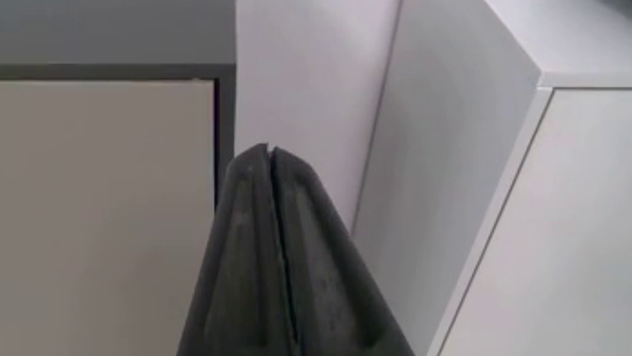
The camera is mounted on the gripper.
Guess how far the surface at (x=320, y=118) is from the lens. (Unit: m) 0.696 metres.
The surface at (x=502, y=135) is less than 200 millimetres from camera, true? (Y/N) N
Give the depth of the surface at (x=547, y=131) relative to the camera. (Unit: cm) Close to 38.2 centimetres.
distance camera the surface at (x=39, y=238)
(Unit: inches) 15.6 inches or so.
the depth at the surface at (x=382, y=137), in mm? It's about 665 millimetres away.
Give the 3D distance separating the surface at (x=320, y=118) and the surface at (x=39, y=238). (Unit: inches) Around 14.7 inches, point to point.
